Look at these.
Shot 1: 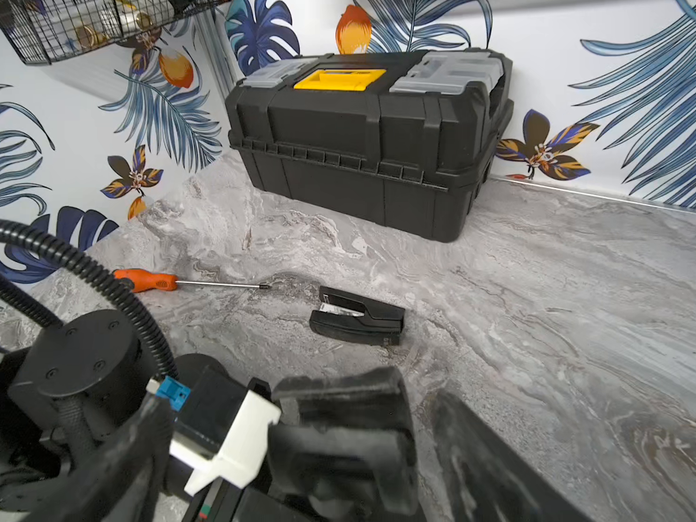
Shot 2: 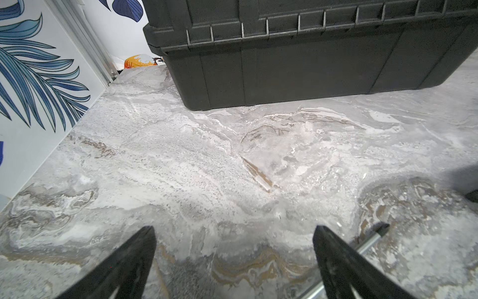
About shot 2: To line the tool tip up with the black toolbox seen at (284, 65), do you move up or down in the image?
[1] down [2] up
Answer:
2
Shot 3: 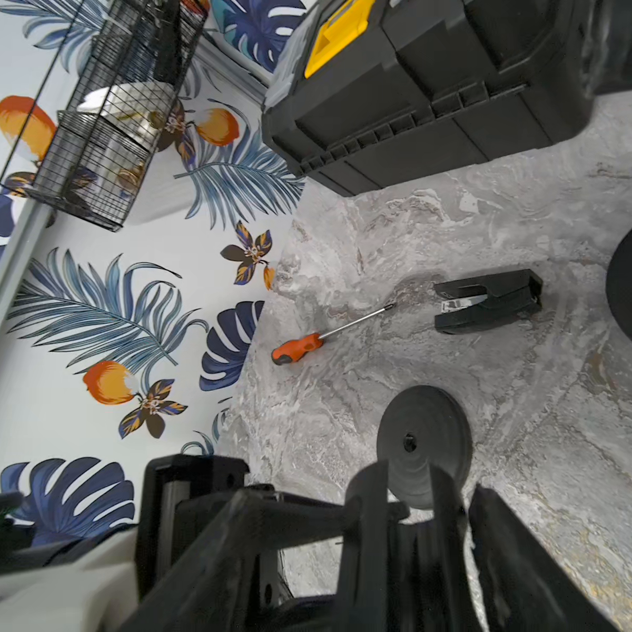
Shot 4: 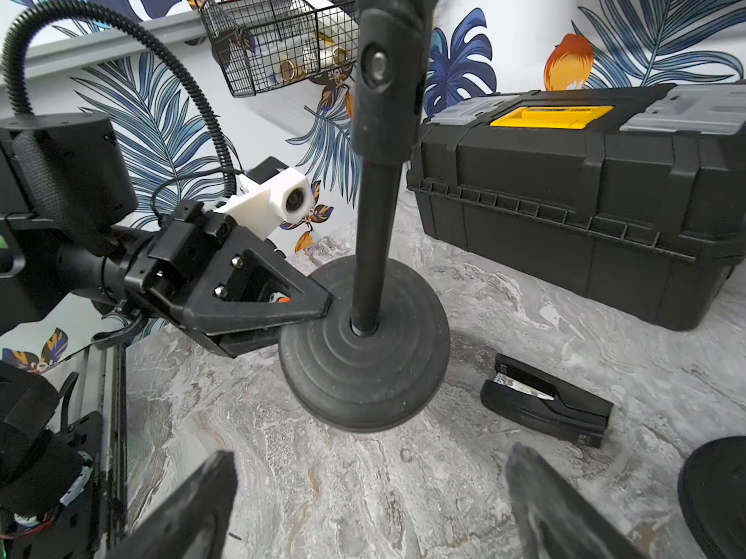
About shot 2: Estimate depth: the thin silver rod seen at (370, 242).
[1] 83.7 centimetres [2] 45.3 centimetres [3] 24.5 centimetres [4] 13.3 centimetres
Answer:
4
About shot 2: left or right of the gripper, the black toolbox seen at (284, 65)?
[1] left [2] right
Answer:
2
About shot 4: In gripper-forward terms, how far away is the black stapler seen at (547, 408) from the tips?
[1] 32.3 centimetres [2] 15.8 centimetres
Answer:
2
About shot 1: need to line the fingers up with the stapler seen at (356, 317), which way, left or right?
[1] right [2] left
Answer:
1
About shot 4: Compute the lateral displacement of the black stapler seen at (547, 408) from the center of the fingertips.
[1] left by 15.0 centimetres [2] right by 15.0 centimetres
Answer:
2
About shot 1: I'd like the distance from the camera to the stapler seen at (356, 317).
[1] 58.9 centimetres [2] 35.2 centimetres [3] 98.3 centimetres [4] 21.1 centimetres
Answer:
2
